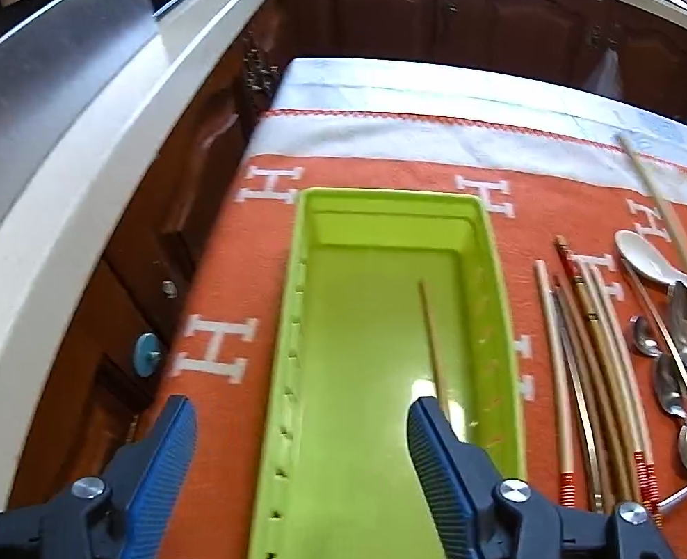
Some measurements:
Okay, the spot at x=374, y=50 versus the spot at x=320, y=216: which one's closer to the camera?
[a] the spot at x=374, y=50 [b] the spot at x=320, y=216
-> b
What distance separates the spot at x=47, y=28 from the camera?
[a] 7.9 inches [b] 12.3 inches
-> a
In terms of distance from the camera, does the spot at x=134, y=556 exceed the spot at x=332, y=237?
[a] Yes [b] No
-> b
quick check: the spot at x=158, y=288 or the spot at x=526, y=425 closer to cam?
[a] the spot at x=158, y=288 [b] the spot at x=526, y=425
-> b
